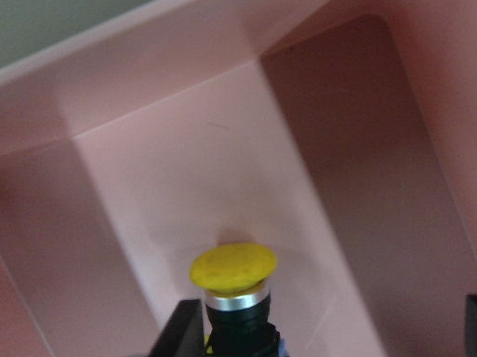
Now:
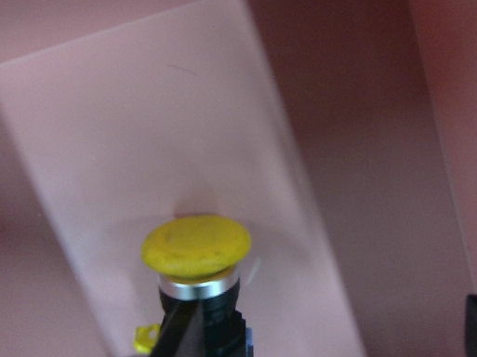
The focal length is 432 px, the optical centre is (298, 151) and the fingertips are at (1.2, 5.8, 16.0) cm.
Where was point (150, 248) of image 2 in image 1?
[195, 269]
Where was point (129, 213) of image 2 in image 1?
[182, 242]
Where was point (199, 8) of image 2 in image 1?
[225, 78]
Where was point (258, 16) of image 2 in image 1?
[272, 79]
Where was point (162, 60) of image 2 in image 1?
[201, 120]
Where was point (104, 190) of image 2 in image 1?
[163, 224]
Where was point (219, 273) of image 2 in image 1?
[250, 288]
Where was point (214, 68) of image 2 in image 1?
[241, 123]
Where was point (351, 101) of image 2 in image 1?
[358, 142]
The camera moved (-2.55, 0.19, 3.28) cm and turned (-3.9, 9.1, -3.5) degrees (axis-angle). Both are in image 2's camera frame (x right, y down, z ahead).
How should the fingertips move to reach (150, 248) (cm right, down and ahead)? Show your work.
Match in image 1: (195, 269)
Lens distortion: small
With the camera's turn undone = (195, 269) rotated by (3.9, -9.1, 3.5) degrees = (115, 234)
Disparity in x = 115 - 150 = -35 px
Pixels from centre = 115 - 298 = -183 px
Depth = (focal length * move right - pixels from centre * move ahead) / disparity = (432 * (-2.55) - (-183) * 3.28) / (-35) = (-1101.6 - (-600.24)) / (-35) = -501.36 / (-35) = 14.3 cm
Right of the camera = (x - centre x) * depth / focal length = (150 - 298) * 14.3 / 432 = -4.9 cm
Down from the camera = (y - centre y) * depth / focal length = (248 - 151) * 14.3 / 432 = 3.2 cm
From the fingertips = (right, down, depth) - fingertips = (-4.9, 3.2, 14.3) - (1.2, 5.8, 16.0) = (-6.1, -2.6, -1.7) cm
Would closing now pinch that exact spot? no
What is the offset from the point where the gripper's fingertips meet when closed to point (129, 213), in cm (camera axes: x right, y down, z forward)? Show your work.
Match in image 1: (182, 242)
Lens distortion: small
With the camera's turn undone = (182, 242) rotated by (3.9, -9.1, 3.5) degrees = (102, 206)
Disparity in x = 102 - 129 = -27 px
Pixels from centre = 102 - 298 = -196 px
Depth = (focal length * move right - pixels from centre * move ahead) / disparity = (432 * (-2.55) - (-196) * 3.28) / (-27) = (-1101.6 - (-642.88)) / (-27) = -458.72 / (-27) = 17.0 cm
Right of the camera = (x - centre x) * depth / focal length = (129 - 298) * 17.0 / 432 = -6.7 cm
Down from the camera = (y - centre y) * depth / focal length = (213 - 151) * 17.0 / 432 = 2.4 cm
From the fingertips = (right, down, depth) - fingertips = (-6.7, 2.4, 17.0) - (1.2, 5.8, 16.0) = (-7.9, -3.4, 1.0) cm
Would closing now pinch that exact spot? no
